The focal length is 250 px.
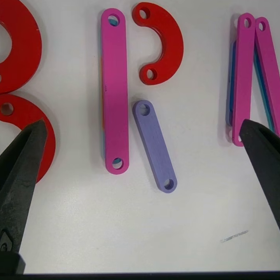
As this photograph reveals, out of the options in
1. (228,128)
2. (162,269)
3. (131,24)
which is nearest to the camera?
(131,24)

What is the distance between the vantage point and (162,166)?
0.742 ft

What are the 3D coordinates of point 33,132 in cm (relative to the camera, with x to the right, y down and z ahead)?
(-4.4, -0.3, 10.2)

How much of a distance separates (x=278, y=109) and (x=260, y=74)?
1.71 inches

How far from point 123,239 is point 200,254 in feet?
0.293

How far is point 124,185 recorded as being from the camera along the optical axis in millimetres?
220

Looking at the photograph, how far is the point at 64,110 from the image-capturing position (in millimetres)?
194

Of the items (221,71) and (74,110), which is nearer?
(74,110)

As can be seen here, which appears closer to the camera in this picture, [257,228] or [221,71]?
[221,71]

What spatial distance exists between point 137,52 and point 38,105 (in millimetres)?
95

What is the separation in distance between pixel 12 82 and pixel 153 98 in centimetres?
11.6

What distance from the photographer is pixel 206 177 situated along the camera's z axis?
0.845 ft

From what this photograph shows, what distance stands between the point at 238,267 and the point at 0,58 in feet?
1.015

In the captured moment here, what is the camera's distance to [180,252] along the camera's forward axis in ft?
0.818

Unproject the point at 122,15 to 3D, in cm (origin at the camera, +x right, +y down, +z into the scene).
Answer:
(-1.3, -9.8, 19.5)

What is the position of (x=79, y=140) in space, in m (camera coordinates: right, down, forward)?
(-0.049, 0.000, 0.200)

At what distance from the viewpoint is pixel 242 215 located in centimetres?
28.1

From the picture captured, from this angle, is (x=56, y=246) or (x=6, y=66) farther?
(x=56, y=246)

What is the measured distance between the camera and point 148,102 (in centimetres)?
21.8

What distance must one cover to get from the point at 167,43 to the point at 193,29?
0.037 meters

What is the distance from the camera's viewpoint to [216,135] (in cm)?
25.9

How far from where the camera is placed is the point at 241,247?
11.18 inches

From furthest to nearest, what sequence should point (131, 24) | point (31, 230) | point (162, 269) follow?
point (162, 269)
point (131, 24)
point (31, 230)
